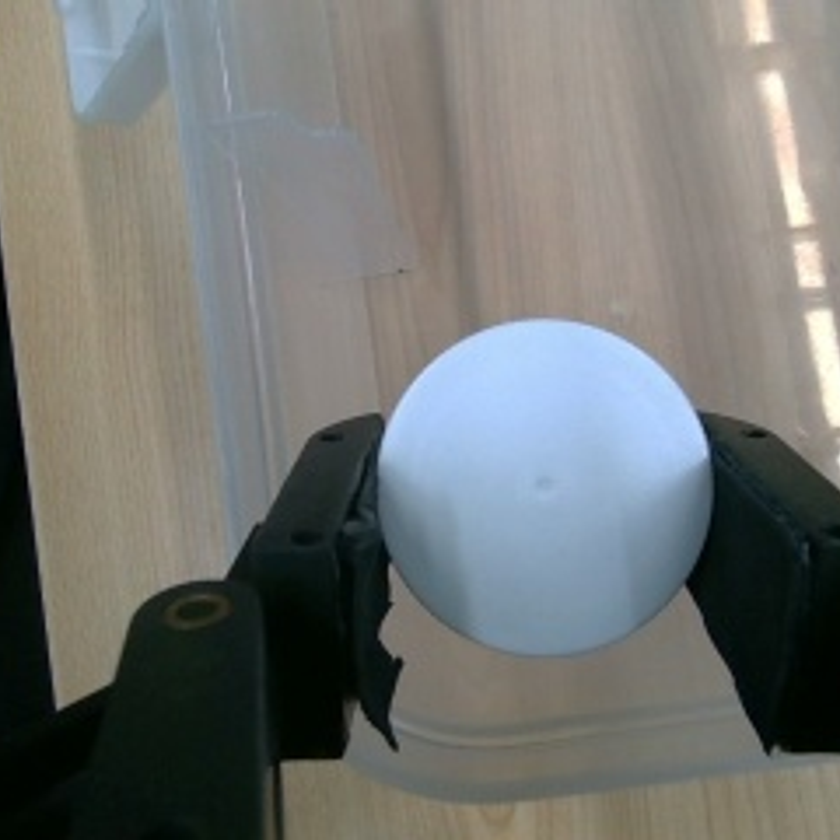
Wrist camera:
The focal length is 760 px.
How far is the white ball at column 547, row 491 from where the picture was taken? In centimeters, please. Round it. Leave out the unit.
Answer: 8
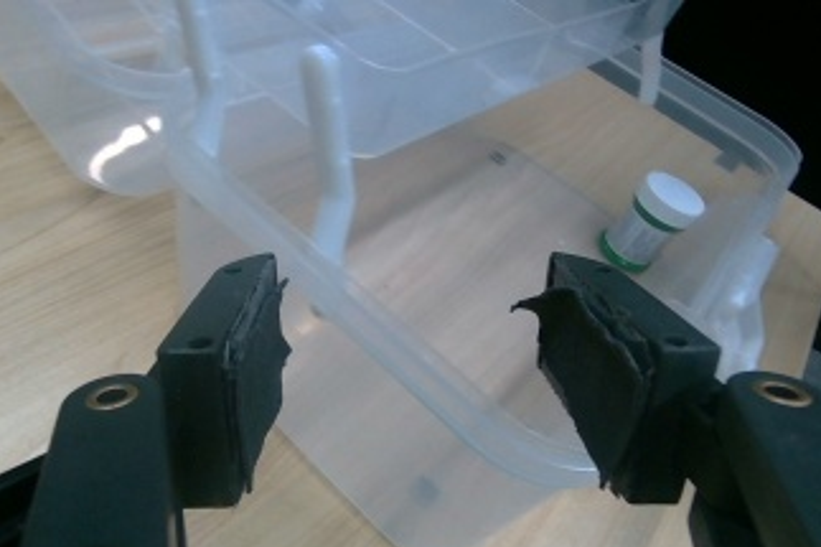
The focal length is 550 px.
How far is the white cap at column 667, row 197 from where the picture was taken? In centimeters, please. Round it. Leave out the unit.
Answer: 34
